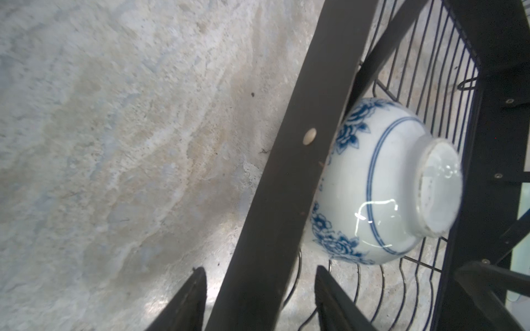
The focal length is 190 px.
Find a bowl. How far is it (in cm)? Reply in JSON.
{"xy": [381, 183], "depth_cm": 8.9}
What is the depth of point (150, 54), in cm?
11.0
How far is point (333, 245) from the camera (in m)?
0.107
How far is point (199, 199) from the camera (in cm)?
12.4
